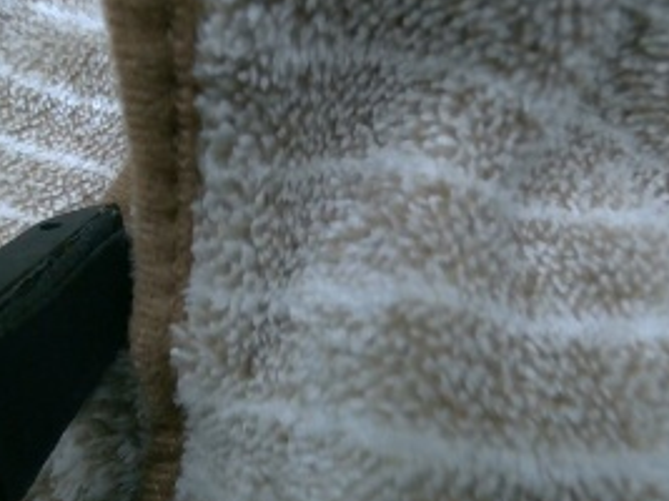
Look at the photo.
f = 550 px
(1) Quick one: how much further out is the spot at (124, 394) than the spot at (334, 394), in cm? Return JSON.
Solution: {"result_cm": 2.4}
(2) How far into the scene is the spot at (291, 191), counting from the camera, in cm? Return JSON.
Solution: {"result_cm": 6.6}
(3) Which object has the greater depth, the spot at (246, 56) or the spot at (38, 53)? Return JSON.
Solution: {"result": "spot at (38, 53)"}
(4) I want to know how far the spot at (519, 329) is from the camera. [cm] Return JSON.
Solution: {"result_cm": 5.9}
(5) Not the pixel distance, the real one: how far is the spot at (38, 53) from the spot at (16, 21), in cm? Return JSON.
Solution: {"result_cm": 1.0}
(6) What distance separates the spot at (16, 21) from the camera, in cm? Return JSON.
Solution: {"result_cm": 11.7}
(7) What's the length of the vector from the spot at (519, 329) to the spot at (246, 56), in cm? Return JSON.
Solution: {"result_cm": 4.3}
